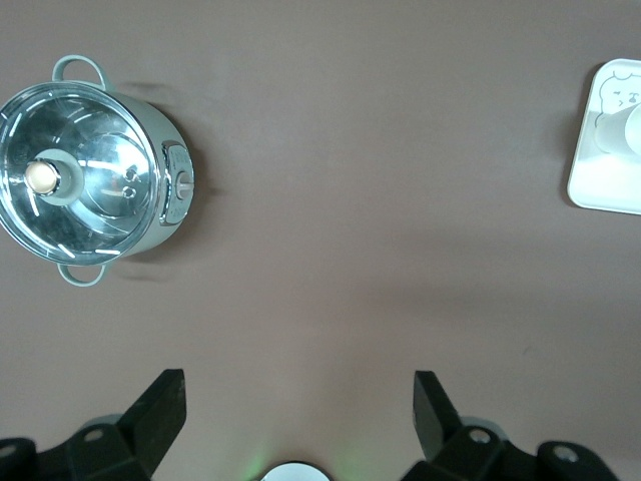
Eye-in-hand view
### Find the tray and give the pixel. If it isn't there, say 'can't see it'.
601,185

